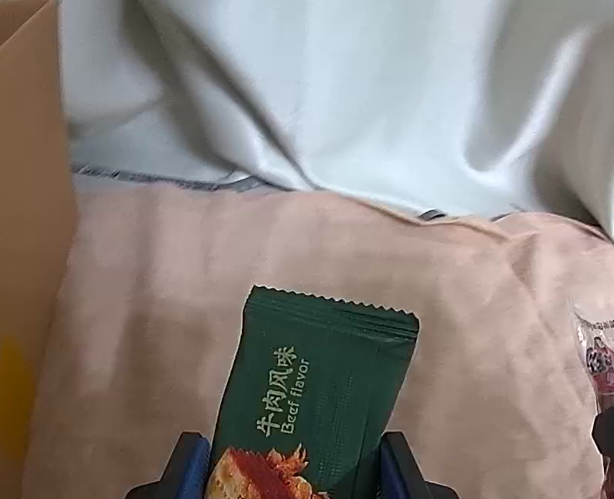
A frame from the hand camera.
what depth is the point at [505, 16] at That's 299 mm.
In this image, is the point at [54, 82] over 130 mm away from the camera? yep
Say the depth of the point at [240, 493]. Close to 96 mm.
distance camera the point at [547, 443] Around 256 mm.
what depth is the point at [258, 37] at It's 285 mm away.
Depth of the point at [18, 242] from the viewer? It's roughly 199 mm from the lens.
